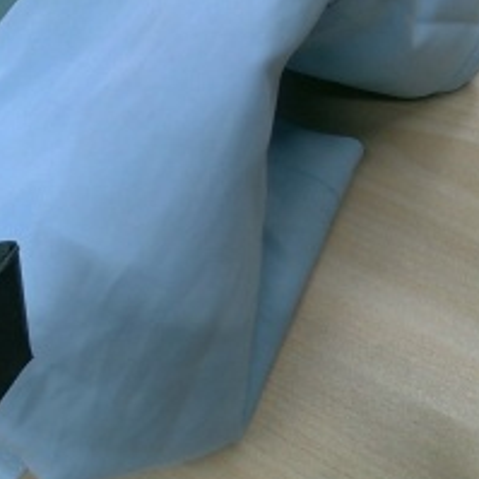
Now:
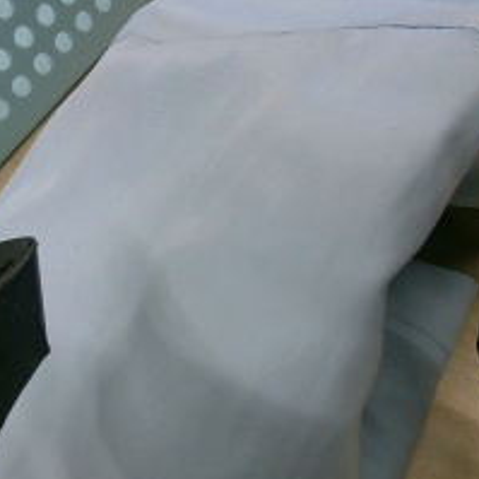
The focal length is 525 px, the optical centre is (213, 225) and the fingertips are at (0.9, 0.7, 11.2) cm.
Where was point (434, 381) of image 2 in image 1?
[329, 221]
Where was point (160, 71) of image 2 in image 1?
out of view
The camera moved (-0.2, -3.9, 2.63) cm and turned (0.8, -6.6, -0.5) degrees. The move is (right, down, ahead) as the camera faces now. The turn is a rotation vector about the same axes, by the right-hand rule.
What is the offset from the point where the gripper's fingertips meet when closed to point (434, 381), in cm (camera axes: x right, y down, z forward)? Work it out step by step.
In image 1: (329, 221)
Lens distortion: small
Without the rotation = (329, 221) rotated by (-0.8, 6.6, 0.5) degrees = (394, 230)
Shift in y = 230 − 381 = -151 px
Pixels from centre = 230 − 225 = 5 px
Depth = (focal length × move down − pixels from centre × move ahead) / shift = (525 × (-3.9) − 5 × 2.63) / (-151) = (-2047.5 − 13.15) / (-151) = -2060.65 / (-151) = 13.6 cm
Right of the camera = (x − centre x) × depth / focal length = (434 − 213) × 13.6 / 525 = 5.7 cm
Down from the camera = (y − centre y) × depth / focal length = (381 − 225) × 13.6 / 525 = 4.0 cm
From the fingertips = (right, down, depth) − fingertips = (5.7, 4.0, 13.6) − (0.9, 0.7, 11.2) = (4.8, 3.3, 2.4) cm
Is that point where the fingertips would close? no
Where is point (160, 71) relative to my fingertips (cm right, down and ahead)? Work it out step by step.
In image 1: out of view, so can't triangulate
Depth by eye ≈ 14.5 cm
Right of the camera = (x − centre x) × depth / focal length = (160 − 213) × 14.5 / 525 = -1.5 cm
Down from the camera = (y − centre y) × depth / focal length = (71 − 225) × 14.5 / 525 = -4.3 cm
From the fingertips = (right, down, depth) − fingertips = (-1.5, -4.3, 14.5) − (0.9, 0.7, 11.2) = (-2.4, -5.0, 3.3) cm
Is that point where the fingertips would close? no
